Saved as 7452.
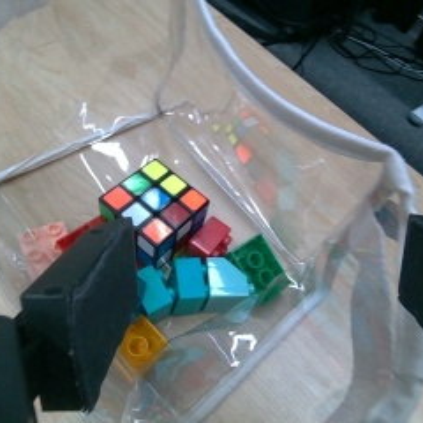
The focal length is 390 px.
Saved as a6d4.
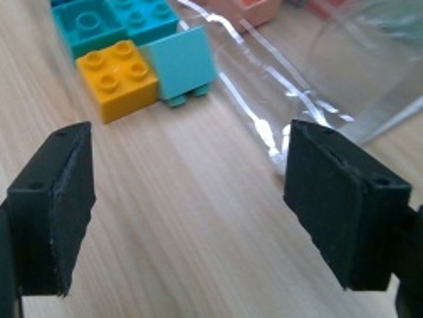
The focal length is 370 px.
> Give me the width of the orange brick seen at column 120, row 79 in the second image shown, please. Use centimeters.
3.1
